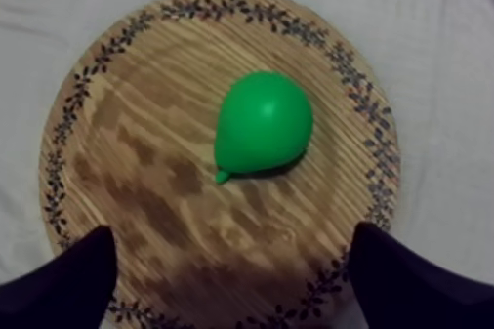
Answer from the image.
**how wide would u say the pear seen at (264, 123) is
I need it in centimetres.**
7.0

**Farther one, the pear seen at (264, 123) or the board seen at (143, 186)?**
board

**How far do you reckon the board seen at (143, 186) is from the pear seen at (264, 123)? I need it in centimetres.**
13.4

